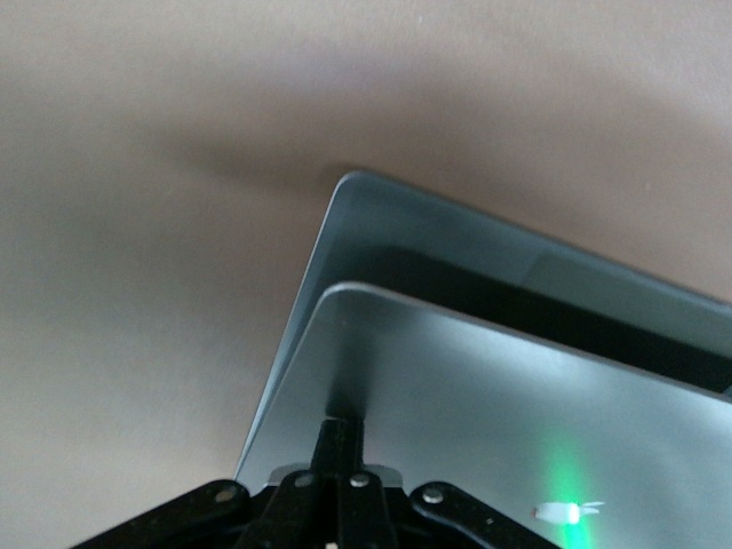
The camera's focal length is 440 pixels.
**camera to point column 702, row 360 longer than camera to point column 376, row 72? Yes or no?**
yes

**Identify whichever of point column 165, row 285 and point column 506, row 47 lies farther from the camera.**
point column 165, row 285

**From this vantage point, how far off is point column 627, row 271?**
roughly 18.1 cm

